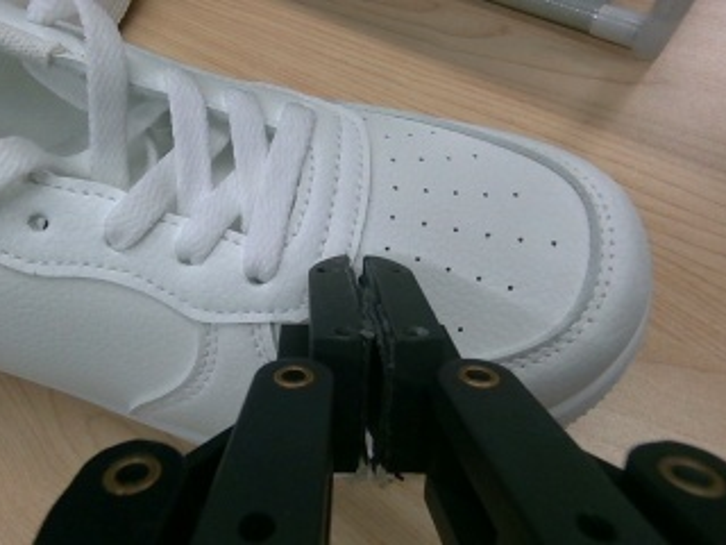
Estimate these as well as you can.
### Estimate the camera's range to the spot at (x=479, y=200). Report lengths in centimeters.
12.8

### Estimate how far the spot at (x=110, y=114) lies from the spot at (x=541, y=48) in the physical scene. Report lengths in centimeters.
17.8

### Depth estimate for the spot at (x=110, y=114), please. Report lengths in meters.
0.113

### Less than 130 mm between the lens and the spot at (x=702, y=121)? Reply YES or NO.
NO

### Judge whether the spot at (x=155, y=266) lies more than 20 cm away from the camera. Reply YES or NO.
NO

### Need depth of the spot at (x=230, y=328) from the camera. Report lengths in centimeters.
10.7

